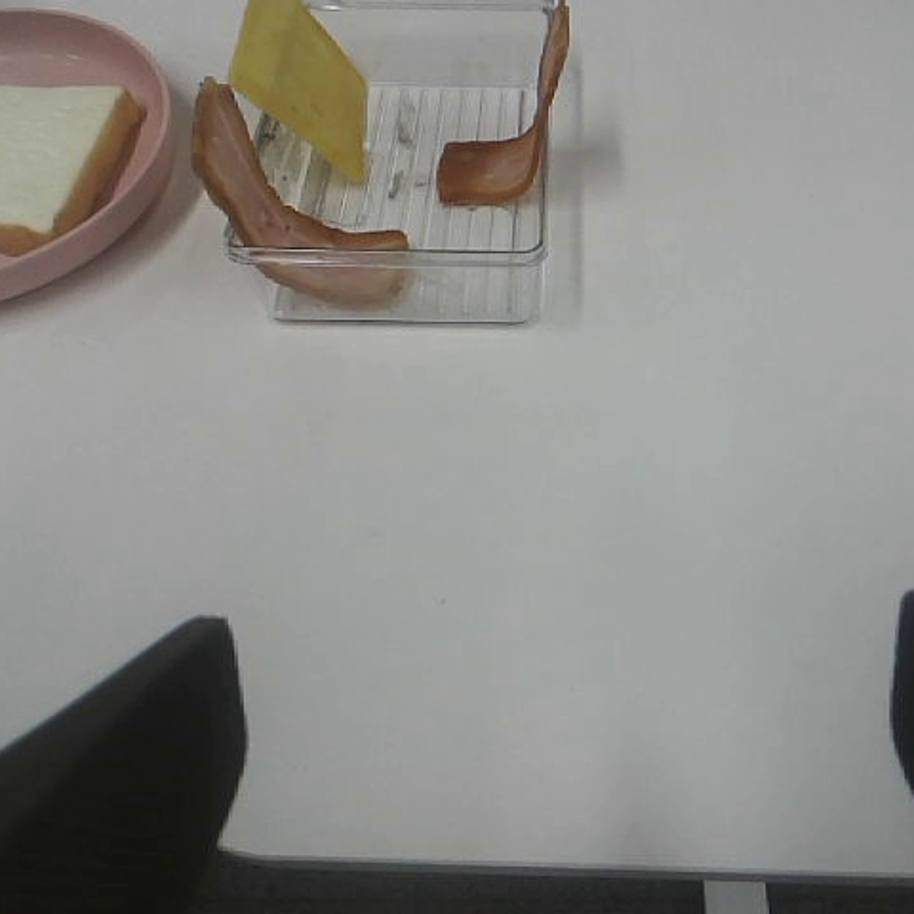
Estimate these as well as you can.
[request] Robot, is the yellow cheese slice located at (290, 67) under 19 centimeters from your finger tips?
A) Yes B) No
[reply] B)
